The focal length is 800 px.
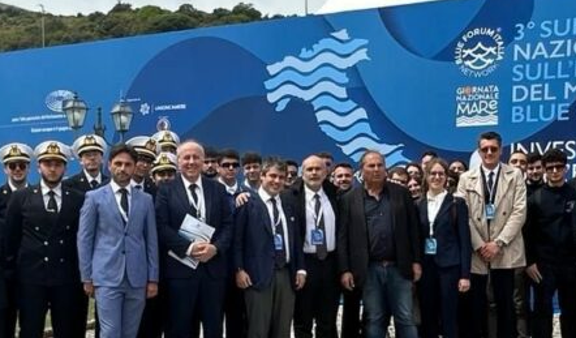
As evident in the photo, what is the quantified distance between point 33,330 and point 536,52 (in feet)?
22.7

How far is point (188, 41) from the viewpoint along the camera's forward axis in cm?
1274

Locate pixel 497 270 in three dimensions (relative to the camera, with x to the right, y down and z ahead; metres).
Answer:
(1.67, 0.81, 6.48)

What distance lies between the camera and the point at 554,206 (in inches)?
260

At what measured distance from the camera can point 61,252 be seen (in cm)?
551

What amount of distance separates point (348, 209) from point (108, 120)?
27.7 ft

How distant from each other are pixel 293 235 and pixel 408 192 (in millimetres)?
981

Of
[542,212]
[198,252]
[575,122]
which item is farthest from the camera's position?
[575,122]

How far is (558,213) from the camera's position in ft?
21.6

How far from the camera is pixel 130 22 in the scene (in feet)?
138

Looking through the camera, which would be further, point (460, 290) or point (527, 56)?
point (527, 56)

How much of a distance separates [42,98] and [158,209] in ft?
31.6

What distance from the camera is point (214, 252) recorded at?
18.5 ft

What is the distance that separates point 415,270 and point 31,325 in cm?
284

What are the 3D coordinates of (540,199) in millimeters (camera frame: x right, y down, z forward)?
(2062, 246, 6675)

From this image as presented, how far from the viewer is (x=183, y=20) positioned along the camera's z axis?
35.0 m

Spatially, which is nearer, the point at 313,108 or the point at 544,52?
the point at 544,52

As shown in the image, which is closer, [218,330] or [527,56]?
[218,330]

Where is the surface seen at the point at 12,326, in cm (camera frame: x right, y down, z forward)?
(-206, 118, 584)

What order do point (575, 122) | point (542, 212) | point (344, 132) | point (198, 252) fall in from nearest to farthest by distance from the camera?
1. point (198, 252)
2. point (542, 212)
3. point (575, 122)
4. point (344, 132)

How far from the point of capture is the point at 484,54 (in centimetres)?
1015

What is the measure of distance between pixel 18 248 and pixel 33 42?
50.6m

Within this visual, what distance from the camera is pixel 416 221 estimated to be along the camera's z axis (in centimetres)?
618
